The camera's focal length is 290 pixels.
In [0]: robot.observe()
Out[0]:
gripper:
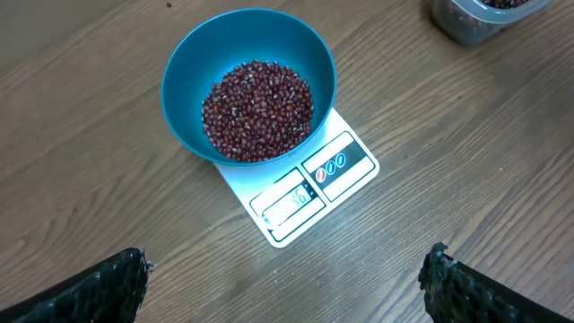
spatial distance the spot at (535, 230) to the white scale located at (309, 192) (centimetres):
25.4
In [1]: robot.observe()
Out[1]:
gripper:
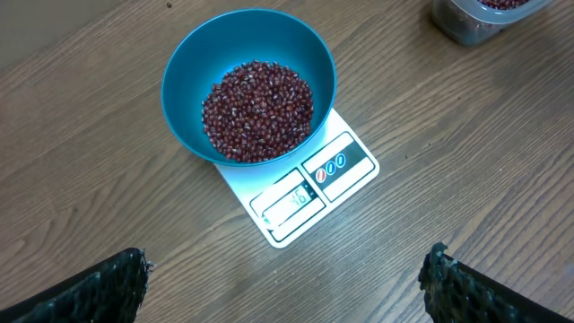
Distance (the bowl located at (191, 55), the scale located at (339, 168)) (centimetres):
20.2
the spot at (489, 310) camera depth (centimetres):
6.7
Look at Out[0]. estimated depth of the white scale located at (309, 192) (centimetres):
32.9
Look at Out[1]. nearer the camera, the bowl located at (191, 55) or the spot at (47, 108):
bowl located at (191, 55)
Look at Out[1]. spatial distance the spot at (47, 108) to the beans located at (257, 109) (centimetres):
31.6
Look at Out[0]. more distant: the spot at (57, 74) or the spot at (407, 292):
spot at (57, 74)
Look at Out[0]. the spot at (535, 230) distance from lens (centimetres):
31.9
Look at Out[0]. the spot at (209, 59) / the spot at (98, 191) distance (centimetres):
21.7
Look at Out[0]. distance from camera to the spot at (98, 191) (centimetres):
36.3
